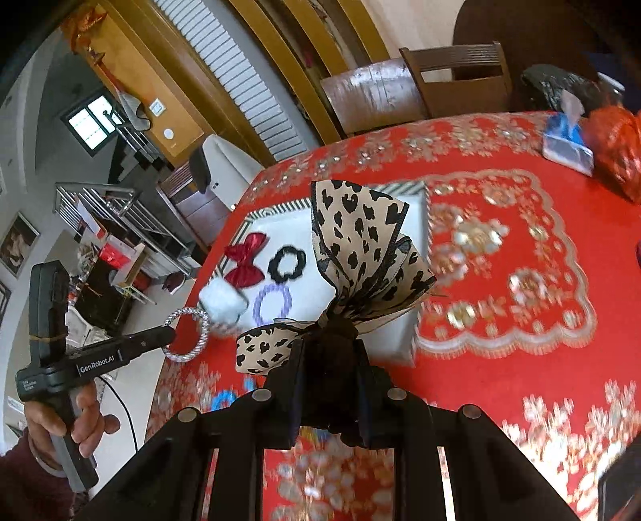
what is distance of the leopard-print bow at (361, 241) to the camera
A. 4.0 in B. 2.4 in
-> A
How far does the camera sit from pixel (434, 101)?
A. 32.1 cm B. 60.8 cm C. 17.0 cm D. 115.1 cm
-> B
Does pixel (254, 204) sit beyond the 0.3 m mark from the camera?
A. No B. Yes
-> B
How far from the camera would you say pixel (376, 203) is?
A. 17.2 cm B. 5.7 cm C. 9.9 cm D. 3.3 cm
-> C
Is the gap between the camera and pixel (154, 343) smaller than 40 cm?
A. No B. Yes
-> B
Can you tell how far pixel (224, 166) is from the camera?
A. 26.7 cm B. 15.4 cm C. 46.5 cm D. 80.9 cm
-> D
